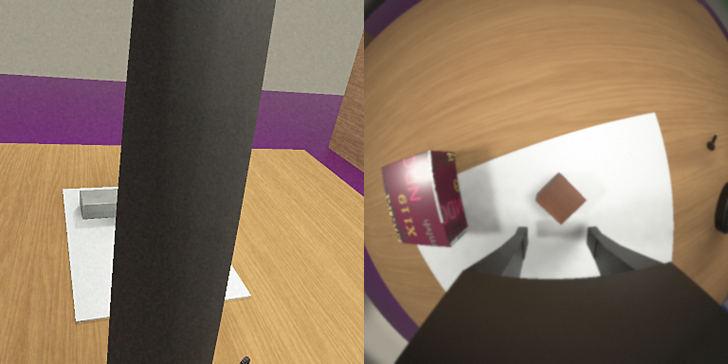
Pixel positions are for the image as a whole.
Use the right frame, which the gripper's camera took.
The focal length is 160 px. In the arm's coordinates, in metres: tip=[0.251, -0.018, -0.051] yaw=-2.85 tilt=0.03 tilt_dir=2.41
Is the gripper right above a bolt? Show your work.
Bolt: at (711, 144)
Going straight down, the gripper lands at: (556, 228)
Error right in the picture ≈ 0.209 m
Error up in the picture ≈ 0.096 m
Picture right, in the arm's axes = (cos(yaw), sin(yaw)) = (cos(-2.85), sin(-2.85)) = (-0.958, -0.287)
Picture up, in the arm's axes = (-sin(yaw), cos(yaw)) = (0.287, -0.958)
Move = error right * picture right + error up * picture up = 0.209 * (-0.958, -0.287) + 0.096 * (0.287, -0.958) = (-0.173, -0.152) m
Target = tip + move = (0.251, -0.018) + (-0.173, -0.152) = (0.078, -0.170) m
Distance to move = sqrt((-0.173)^2 + (-0.152)^2) = 0.230 m
Lined up (within 0.02 m)? 0.230 >= 0.02, so no
